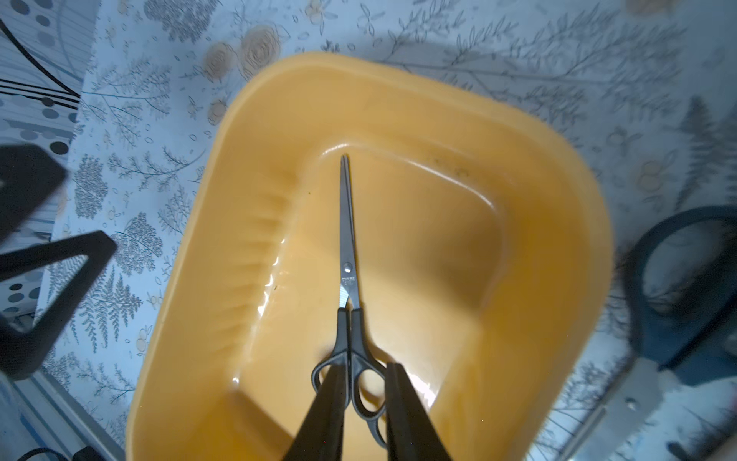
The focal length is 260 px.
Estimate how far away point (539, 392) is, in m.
0.080
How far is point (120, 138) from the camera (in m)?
0.250
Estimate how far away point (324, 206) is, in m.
0.172
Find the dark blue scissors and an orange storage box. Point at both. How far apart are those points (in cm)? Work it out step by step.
Dark blue scissors: at (349, 354), depth ~ 16.0 cm
Orange storage box: at (482, 221), depth ~ 14.3 cm
Gap across the image ~ 10.6 cm
Depth gap = 16.0 - 14.3 = 1.7 cm
Straight-line distance = sqrt(gap across the image**2 + depth gap**2) = sqrt(10.6**2 + 1.7**2) = 10.7 cm
